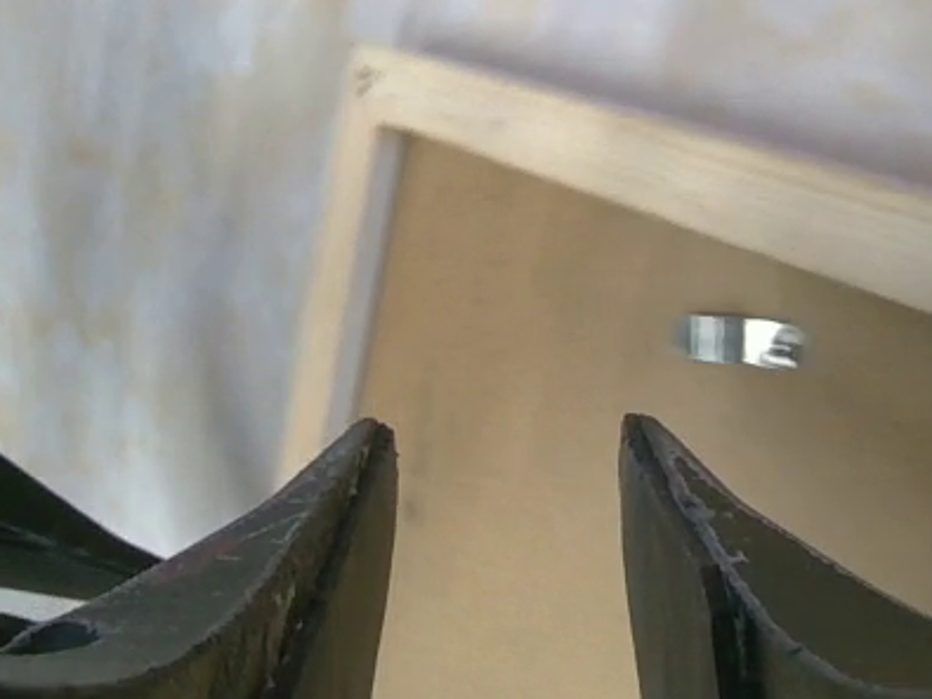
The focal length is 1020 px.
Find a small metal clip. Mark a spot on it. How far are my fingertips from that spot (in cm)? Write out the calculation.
Where the fingertips would meet: at (506, 436), depth ≈ 14.9 cm
Small metal clip: at (744, 341), depth ≈ 17.3 cm
Ahead = object depth - fingertip depth = 17.3 - 14.9 = 2.4 cm
Right of the fingertips ≈ 3.9 cm
Down from the fingertips ≈ -1.3 cm
Total distance = sqrt(ahead^2 + right^2 + down^2) = sqrt(2.4^2 + 3.9^2 + (-1.3)^2) = 4.8 cm
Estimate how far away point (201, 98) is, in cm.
29.3
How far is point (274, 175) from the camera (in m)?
0.27
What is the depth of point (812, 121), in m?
0.17
